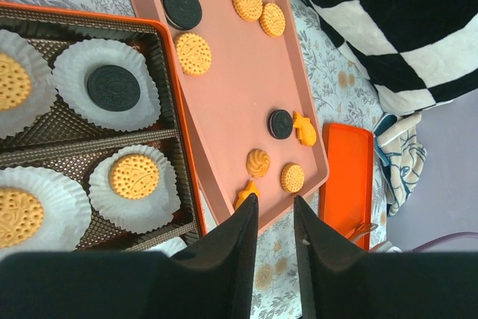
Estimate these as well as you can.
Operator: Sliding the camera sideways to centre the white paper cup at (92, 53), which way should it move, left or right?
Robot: Left
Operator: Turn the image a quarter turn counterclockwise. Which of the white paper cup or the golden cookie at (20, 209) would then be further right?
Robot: The golden cookie
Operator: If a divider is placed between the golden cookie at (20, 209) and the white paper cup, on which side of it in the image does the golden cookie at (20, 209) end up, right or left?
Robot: Left
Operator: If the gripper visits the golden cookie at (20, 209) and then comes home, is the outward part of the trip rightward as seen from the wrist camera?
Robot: No
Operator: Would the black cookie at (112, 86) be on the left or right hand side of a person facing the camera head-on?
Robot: Right
